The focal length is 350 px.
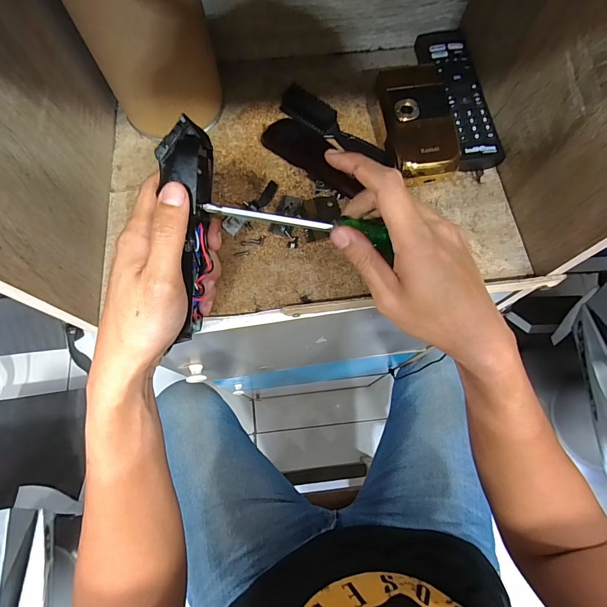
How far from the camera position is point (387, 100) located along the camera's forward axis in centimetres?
32.6

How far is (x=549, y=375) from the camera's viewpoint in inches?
41.36

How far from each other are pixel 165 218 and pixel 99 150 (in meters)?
0.164

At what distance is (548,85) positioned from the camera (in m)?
0.271

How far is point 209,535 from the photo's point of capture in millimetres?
493

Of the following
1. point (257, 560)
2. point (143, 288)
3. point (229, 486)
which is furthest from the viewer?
point (229, 486)

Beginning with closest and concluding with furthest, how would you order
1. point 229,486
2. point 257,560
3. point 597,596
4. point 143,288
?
1. point 143,288
2. point 597,596
3. point 257,560
4. point 229,486

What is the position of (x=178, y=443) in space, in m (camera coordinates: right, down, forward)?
(-0.210, 0.235, 0.592)

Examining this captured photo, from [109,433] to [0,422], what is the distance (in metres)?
1.046

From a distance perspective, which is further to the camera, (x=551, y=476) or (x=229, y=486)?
(x=229, y=486)

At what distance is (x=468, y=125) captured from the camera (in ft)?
1.110

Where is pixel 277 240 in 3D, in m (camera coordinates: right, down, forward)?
(-0.024, -0.058, 0.325)

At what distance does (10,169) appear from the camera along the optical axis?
0.217 meters

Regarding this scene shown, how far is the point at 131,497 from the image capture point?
0.905 ft

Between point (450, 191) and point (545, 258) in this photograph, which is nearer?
point (545, 258)

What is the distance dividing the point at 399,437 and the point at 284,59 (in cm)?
56.1

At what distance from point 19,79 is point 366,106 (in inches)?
11.69

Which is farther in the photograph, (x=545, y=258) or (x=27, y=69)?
(x=545, y=258)

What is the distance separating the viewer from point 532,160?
0.296 metres

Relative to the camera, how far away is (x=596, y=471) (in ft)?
2.961

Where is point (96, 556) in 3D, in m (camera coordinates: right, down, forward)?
(-0.163, 0.199, 0.277)

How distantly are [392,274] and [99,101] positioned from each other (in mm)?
322

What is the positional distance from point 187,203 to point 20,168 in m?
0.105
